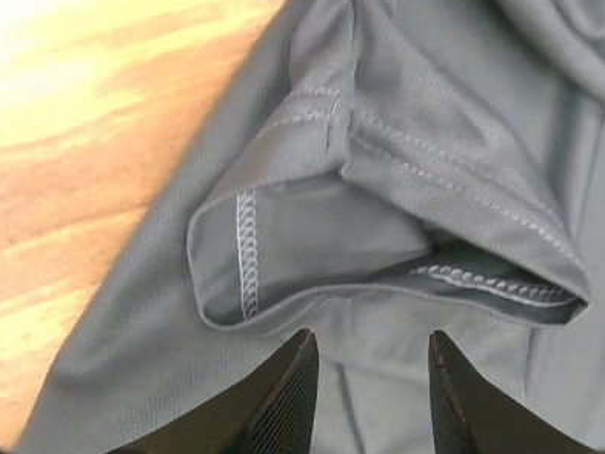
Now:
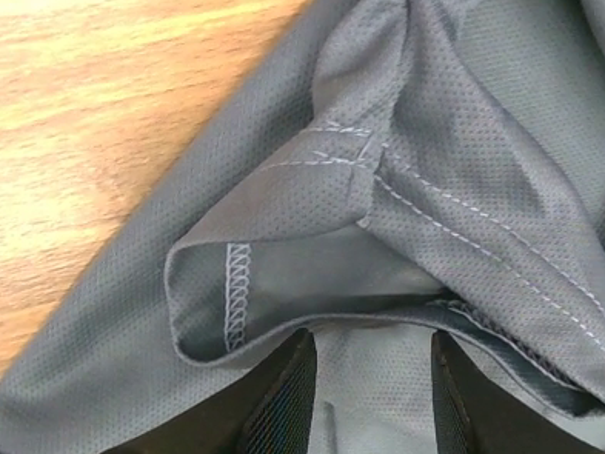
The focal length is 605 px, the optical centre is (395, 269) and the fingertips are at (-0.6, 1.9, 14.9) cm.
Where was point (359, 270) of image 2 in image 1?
[349, 226]
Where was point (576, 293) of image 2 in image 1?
[529, 207]
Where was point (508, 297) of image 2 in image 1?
[474, 217]
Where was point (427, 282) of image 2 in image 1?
[406, 232]
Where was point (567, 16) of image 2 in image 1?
[479, 4]
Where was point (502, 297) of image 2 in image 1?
[469, 218]
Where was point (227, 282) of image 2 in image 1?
[238, 249]
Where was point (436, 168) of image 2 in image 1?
[395, 116]
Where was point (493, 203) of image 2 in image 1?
[447, 142]
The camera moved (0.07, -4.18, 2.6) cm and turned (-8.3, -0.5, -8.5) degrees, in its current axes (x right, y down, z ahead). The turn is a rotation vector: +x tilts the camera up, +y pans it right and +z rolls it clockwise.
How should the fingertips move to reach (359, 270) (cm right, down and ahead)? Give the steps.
In image 1: (349, 226)
Lens distortion: small
With the camera's turn undone = (349, 226) rotated by (8.3, 0.5, 8.5) degrees = (367, 131)
Parallax in y = 131 - 270 = -139 px
Pixels from centre = 131 - 269 = -138 px
Depth = (focal length * move down - pixels from centre * move ahead) / parallax = (605 * (-4.18) - (-138) * 2.6) / (-139) = (-2528.9 - (-358.8)) / (-139) = -2170.1 / (-139) = 15.6 cm
Right of the camera = (x - centre x) * depth / focal length = (359 - 395) * 15.6 / 605 = -0.9 cm
Down from the camera = (y - centre y) * depth / focal length = (270 - 269) * 15.6 / 605 = 0.0 cm
Offset = (right, down, depth) - fingertips = (-0.9, 0.0, 15.6) - (-0.6, 1.9, 14.9) = (-0.3, -1.9, 0.7) cm
Would the fingertips close on that exact spot? no
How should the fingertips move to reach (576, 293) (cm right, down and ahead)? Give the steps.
In image 1: (529, 207)
Lens distortion: small
With the camera's turn undone = (529, 207) rotated by (8.3, 0.5, 8.5) degrees = (552, 138)
Parallax in y = 138 - 293 = -155 px
Pixels from centre = 138 - 269 = -131 px
Depth = (focal length * move down - pixels from centre * move ahead) / parallax = (605 * (-4.18) - (-131) * 2.6) / (-155) = (-2528.9 - (-340.6)) / (-155) = -2188.3 / (-155) = 14.1 cm
Right of the camera = (x - centre x) * depth / focal length = (576 - 395) * 14.1 / 605 = 4.2 cm
Down from the camera = (y - centre y) * depth / focal length = (293 - 269) * 14.1 / 605 = 0.6 cm
Offset = (right, down, depth) - fingertips = (4.2, 0.6, 14.1) - (-0.6, 1.9, 14.9) = (4.8, -1.3, -0.8) cm
Would the fingertips close on that exact spot? maybe
